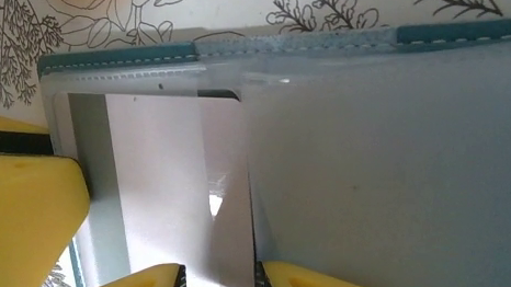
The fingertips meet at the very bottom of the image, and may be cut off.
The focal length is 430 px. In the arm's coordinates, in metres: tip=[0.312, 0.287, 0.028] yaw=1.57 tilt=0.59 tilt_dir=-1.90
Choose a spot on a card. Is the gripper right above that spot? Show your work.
Card: at (152, 185)
Where the gripper would land: (228, 275)
Gap right in the picture ≈ -0.020 m
Gap up in the picture ≈ 0.018 m
Picture right, in the arm's axes = (cos(yaw), sin(yaw)) = (cos(1.57), sin(1.57)) = (0.001, 1.000)
Picture up, in the arm's axes = (-sin(yaw), cos(yaw)) = (-1.000, 0.001)
Move = gap right · picture right + gap up · picture up = -0.020 · (0.001, 1.000) + 0.018 · (-1.000, 0.001) = (-0.018, -0.020) m
Goal = tip + move = (0.312, 0.287) + (-0.018, -0.020) = (0.294, 0.267) m
Distance to move = √((-0.018)² + (-0.020)²) = 0.027 m
Lined up (within 0.02 m)? 0.027 ≥ 0.02, so no
